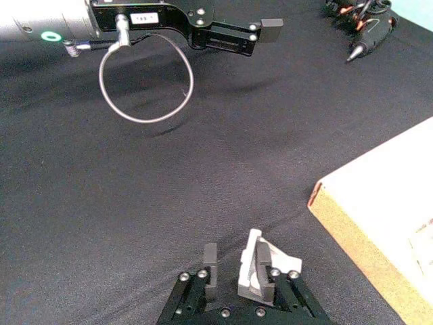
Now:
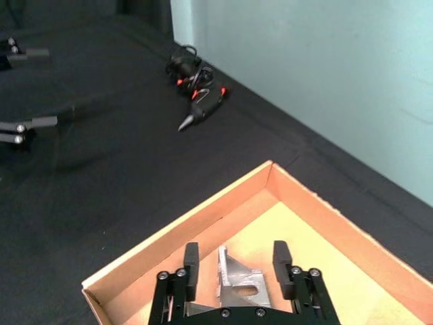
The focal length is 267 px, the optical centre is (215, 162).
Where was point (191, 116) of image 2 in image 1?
[361, 47]
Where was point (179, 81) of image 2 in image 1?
[343, 10]
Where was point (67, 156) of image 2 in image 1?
[239, 78]
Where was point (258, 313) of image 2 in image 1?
on the gripper
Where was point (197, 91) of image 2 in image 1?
[362, 21]
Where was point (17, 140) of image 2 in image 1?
[252, 39]
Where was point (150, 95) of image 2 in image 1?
[303, 27]
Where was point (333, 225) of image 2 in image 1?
out of view
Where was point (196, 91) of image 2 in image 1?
[361, 21]
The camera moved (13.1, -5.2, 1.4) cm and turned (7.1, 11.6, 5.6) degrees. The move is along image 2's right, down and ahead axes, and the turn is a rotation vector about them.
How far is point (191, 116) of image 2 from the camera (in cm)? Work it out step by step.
Same point in image 1: (361, 47)
Lens distortion: small
Corrected for the turn = (361, 47) rotated by (-7.1, -11.6, -5.6) degrees = (284, 82)
Disparity in x = 284 - 191 = 93 px
Pixels from centre = 284 - 215 = 69 px
Depth = (focal length * move right - pixels from centre * move ahead) / disparity = (267 * 13.1 - 69 * 1.4) / 93 = (3497.7 - 96.6) / 93 = 3401.1 / 93 = 36.6 cm
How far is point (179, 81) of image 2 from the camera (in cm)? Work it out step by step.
Same point in image 1: (343, 10)
Lens distortion: small
Corrected for the turn = (343, 10) rotated by (-7.1, -11.6, -5.6) degrees = (265, 51)
Disparity in x = 265 - 179 = 86 px
Pixels from centre = 265 - 215 = 50 px
Depth = (focal length * move right - pixels from centre * move ahead) / disparity = (267 * 13.1 - 50 * 1.4) / 86 = (3497.7 - 70) / 86 = 3427.7 / 86 = 39.9 cm
